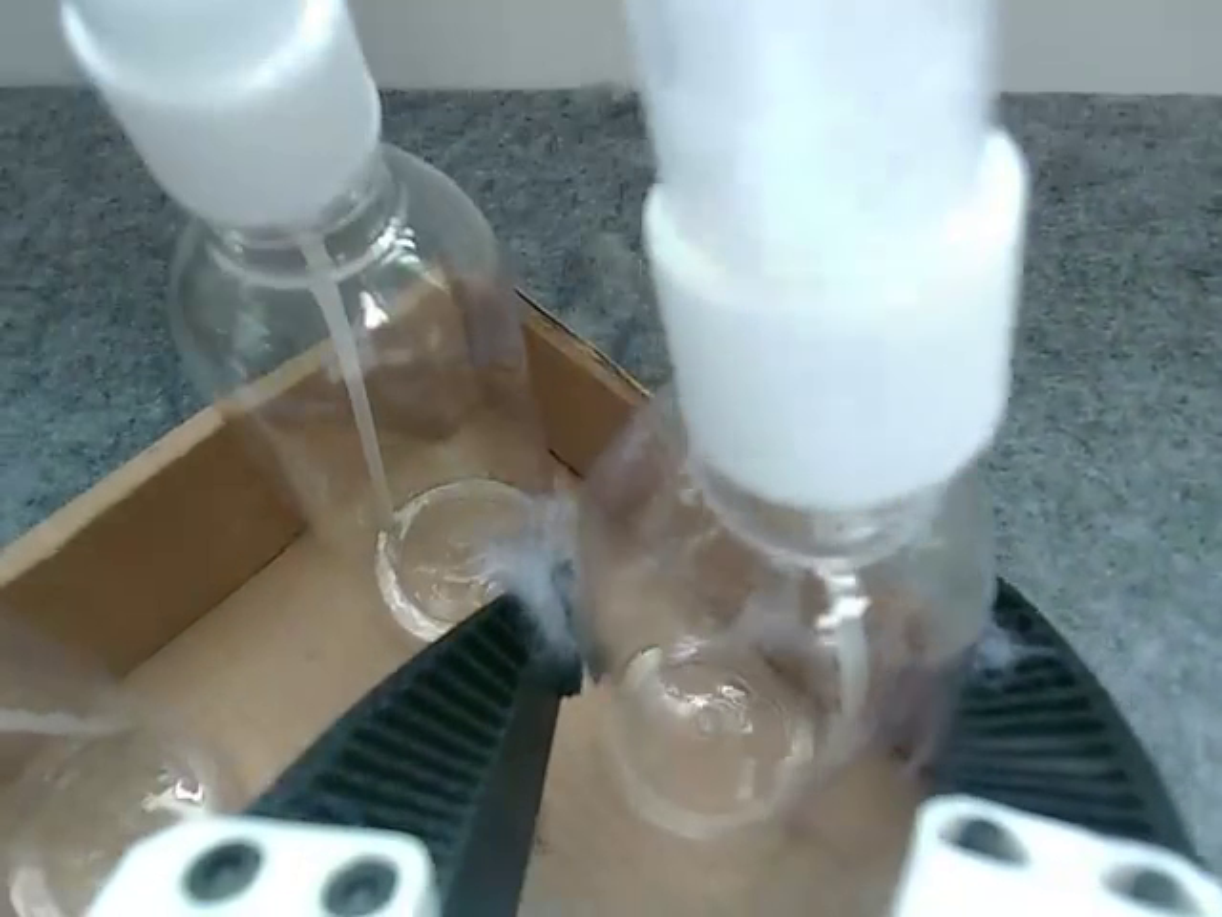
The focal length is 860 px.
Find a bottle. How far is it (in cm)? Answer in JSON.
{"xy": [346, 314], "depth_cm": 9.9}
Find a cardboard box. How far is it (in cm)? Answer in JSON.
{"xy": [180, 572], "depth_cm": 16.2}
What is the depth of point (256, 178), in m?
0.081
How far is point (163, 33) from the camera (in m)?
0.066
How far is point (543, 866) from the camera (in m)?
0.147
